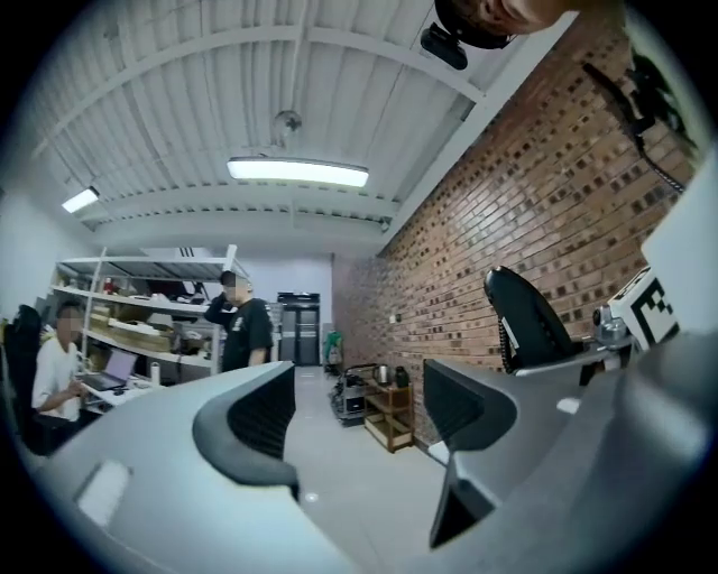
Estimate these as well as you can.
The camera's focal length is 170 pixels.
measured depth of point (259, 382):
5.3 centimeters
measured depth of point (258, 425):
4.6 centimeters
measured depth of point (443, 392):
6.4 centimeters
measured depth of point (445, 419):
6.0 centimeters
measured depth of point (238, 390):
4.3 centimeters
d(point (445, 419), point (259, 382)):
8.1 centimeters
